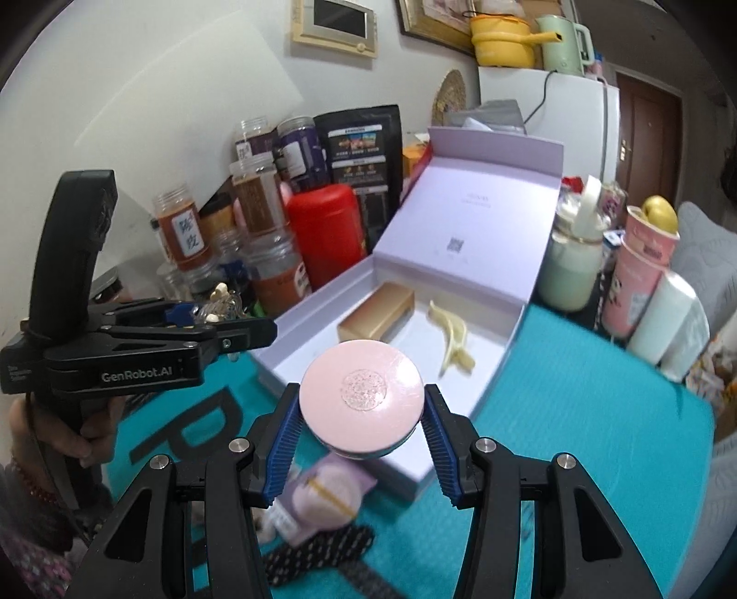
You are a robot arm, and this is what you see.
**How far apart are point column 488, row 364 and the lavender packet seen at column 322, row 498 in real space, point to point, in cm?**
Approximately 21.8 cm.

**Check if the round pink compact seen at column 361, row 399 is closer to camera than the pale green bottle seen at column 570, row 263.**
Yep.

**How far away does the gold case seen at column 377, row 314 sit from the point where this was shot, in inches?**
Approximately 12.7 in.

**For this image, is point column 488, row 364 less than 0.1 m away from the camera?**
Nope.

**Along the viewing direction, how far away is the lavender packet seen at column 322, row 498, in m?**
Approximately 0.181 m.

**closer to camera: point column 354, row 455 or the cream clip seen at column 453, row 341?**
Point column 354, row 455.

